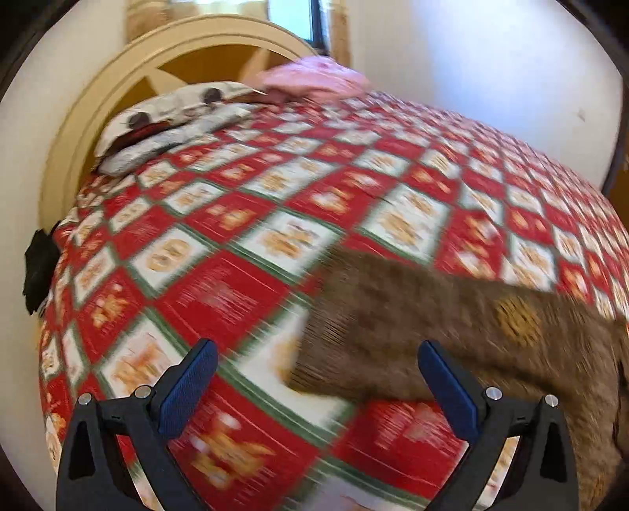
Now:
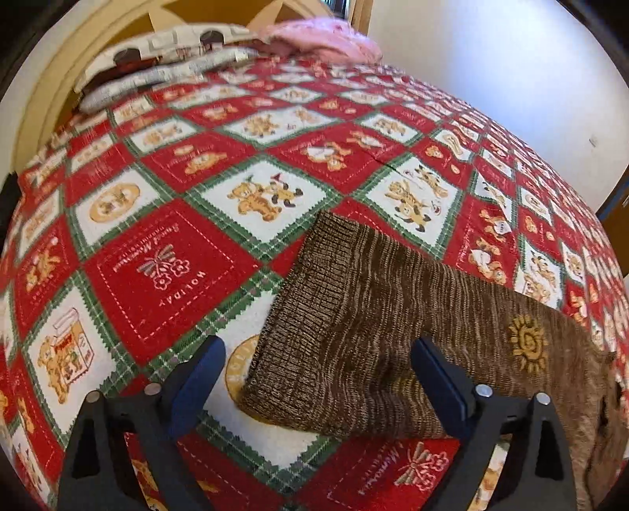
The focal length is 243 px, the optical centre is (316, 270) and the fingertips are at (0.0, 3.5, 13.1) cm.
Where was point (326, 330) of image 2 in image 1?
[343, 327]
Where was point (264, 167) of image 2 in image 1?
[283, 217]
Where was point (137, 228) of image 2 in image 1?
[194, 273]
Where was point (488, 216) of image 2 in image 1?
[474, 223]
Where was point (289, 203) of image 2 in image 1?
[307, 244]
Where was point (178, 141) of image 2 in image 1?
[210, 202]
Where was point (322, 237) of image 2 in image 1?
[334, 265]
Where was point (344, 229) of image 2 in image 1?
[350, 258]
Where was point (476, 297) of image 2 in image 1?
[464, 292]
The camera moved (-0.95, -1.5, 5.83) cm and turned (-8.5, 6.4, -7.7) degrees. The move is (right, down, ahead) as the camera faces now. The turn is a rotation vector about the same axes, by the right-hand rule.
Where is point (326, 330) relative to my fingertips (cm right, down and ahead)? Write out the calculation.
Match in image 1: (343, 327)
Lens distortion: small
Corrected for the turn = (343, 327) rotated by (8.5, -6.4, 7.7) degrees = (310, 291)
Shift in y = 291 − 330 = -39 px
Pixels from centre = 291 − 270 = 21 px
Depth = (focal length × move down − pixels from centre × move ahead) / shift = (243 × (-1.5) − 21 × 5.83) / (-39) = (-364.5 − 122.43) / (-39) = -486.93 / (-39) = 12.5 cm
Right of the camera = (x − centre x) × depth / focal length = (326 − 316) × 12.5 / 243 = 0.5 cm
Down from the camera = (y − centre y) × depth / focal length = (330 − 270) × 12.5 / 243 = 3.1 cm
Offset = (right, down, depth) − fingertips = (0.5, 3.1, 12.5) − (0.0, 3.5, 13.1) = (0.5, -0.4, -0.6) cm
Is that point where the fingertips would close? yes
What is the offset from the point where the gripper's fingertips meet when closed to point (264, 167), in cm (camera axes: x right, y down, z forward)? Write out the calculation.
Match in image 1: (283, 217)
Lens distortion: small
Corrected for the turn = (283, 217) rotated by (8.5, -6.4, 7.7) degrees = (263, 170)
Shift in y = 170 − 167 = 3 px, too small to triangulate
Estimated depth ≈ 19.8 cm
Right of the camera ≈ -4.7 cm
Down from the camera ≈ -9.2 cm
Offset = (right, down, depth) − fingertips = (-4.7, -9.2, 19.8) − (0.0, 3.5, 13.1) = (-4.7, -12.7, 6.7) cm
Is that point where the fingertips would close? no
